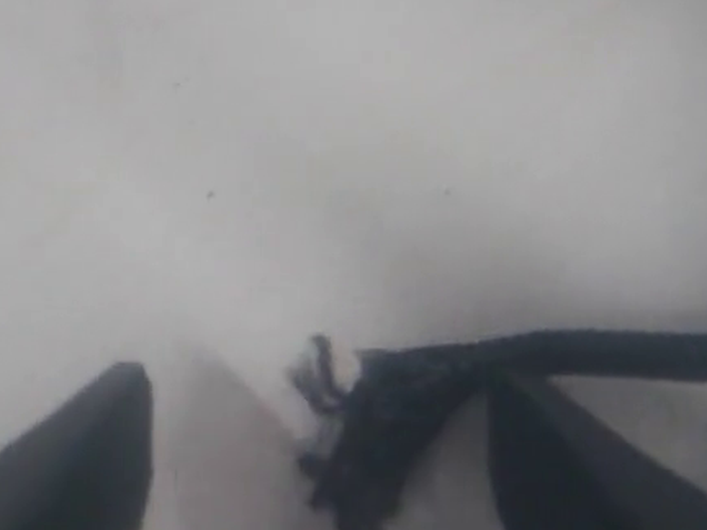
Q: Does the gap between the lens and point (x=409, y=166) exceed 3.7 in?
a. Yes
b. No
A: a
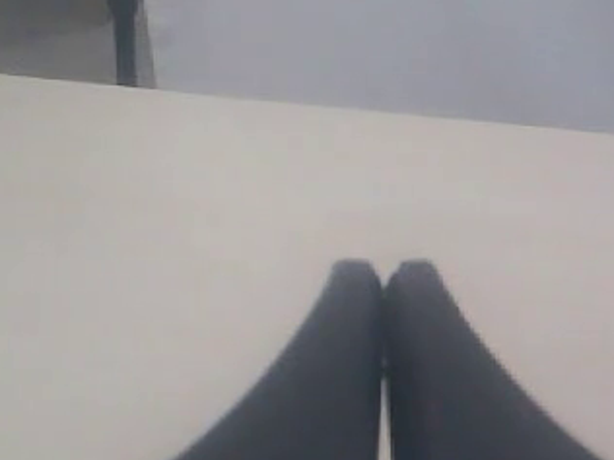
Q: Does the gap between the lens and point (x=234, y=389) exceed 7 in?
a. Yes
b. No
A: a
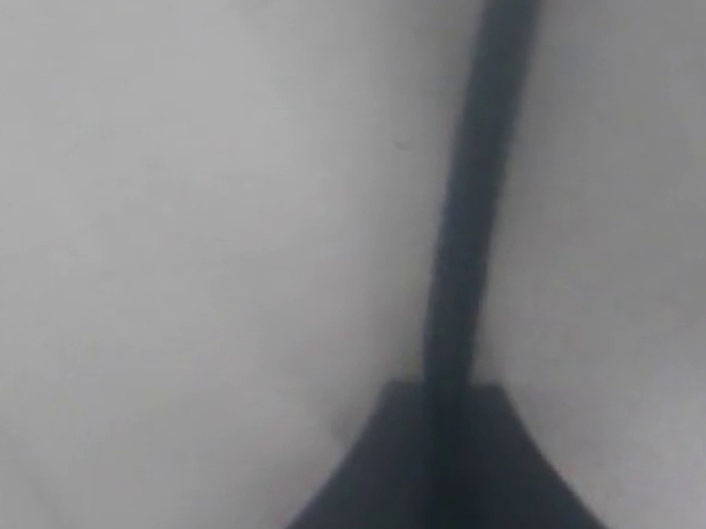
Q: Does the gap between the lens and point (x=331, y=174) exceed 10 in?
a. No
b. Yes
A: a
